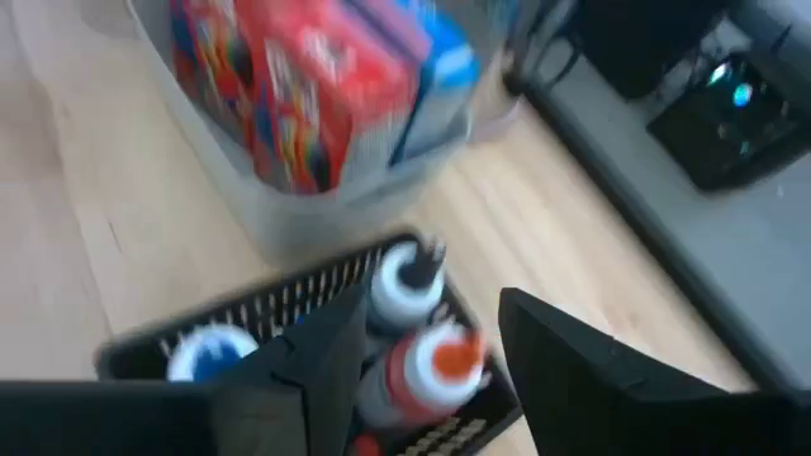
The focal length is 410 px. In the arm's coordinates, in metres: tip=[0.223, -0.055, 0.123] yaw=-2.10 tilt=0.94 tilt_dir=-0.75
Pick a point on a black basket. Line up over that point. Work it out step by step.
Black basket: at (266, 308)
Spot straight below the gripper: (375, 364)
Error right in the image ≈ -0.048 m
Error up in the image ≈ 0.028 m
Image right, in the arm's axes = (cos(yaw), sin(yaw)) = (cos(-2.10), sin(-2.10)) = (-0.505, -0.863)
Image up, in the arm's axes = (-sin(yaw), cos(yaw)) = (0.863, -0.505)
Move = error right × image right + error up × image up = -0.048 × (-0.505, -0.863) + 0.028 × (0.863, -0.505) = (0.048, 0.027) m
New position = tip + move = (0.223, -0.055) + (0.048, 0.027) = (0.271, -0.028) m
Distance to move = √(0.048² + 0.027²) = 0.055 m
Lined up to begin with (within 0.02 m)? 0.055 ≥ 0.02, so no
